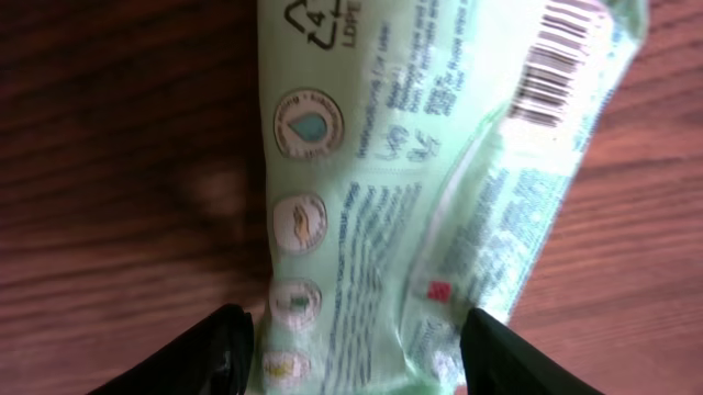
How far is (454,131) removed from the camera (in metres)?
0.068

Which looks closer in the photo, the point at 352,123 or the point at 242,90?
the point at 352,123

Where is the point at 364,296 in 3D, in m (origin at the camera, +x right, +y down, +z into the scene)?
(0.003, 0.023, 0.081)

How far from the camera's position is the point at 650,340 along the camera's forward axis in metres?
0.162

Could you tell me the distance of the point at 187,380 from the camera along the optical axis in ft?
0.214

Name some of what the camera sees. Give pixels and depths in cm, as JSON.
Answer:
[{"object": "packet", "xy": [374, 219], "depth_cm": 7.3}]

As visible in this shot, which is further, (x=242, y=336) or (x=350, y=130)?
(x=242, y=336)

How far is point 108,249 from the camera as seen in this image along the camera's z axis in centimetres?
9.7

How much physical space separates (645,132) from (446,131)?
0.082 metres

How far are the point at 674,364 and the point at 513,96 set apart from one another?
0.197 m

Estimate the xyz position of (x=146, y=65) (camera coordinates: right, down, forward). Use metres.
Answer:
(-0.045, -0.029, 0.078)

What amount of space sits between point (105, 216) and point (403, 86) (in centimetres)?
8.3

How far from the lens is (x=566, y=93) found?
7.0 cm

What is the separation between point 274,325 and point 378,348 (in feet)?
0.090

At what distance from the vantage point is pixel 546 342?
150 mm

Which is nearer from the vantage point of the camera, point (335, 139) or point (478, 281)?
point (335, 139)

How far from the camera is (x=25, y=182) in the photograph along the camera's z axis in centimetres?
8.5

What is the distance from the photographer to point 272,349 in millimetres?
82
